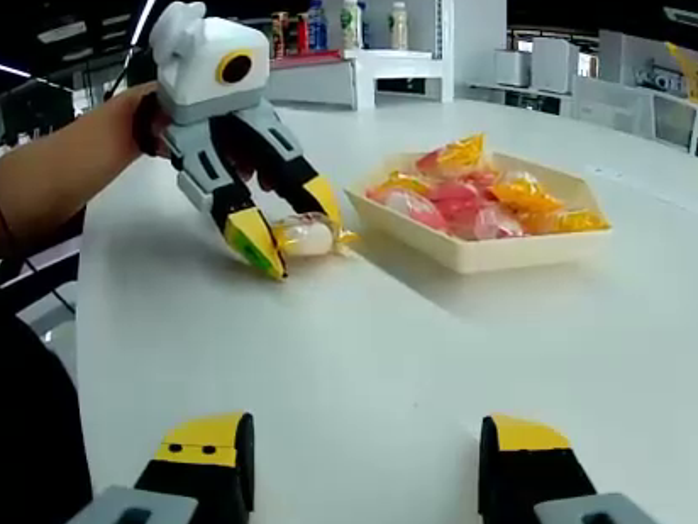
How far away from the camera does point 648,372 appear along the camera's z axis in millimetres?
129

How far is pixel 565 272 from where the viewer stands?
8.37 inches

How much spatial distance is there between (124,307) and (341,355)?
0.15 meters

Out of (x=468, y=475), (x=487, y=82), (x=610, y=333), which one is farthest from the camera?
(x=487, y=82)

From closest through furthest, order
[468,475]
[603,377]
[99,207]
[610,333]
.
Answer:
[468,475] < [603,377] < [610,333] < [99,207]

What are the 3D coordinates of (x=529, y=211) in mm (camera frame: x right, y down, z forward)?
(121, -34, 217)

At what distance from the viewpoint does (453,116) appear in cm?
77.6

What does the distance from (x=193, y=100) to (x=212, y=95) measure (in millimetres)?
14

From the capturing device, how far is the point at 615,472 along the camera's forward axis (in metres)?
0.09

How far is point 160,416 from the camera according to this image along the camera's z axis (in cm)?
13.6

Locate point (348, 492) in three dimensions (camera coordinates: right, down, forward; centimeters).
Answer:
(-0.1, 8.3, 10.9)

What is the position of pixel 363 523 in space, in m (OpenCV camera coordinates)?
(0.004, 0.089, 0.098)

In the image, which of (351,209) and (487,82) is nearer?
(351,209)

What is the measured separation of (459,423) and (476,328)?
61 mm

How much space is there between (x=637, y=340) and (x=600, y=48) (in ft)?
20.21

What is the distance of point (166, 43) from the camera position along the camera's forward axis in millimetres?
180

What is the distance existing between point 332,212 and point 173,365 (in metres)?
0.14

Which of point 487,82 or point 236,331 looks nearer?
point 236,331

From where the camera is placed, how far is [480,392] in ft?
0.47

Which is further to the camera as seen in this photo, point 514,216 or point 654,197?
point 654,197

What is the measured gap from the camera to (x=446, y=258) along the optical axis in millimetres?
208

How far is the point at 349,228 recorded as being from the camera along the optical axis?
286mm

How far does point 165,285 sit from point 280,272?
3.53 inches
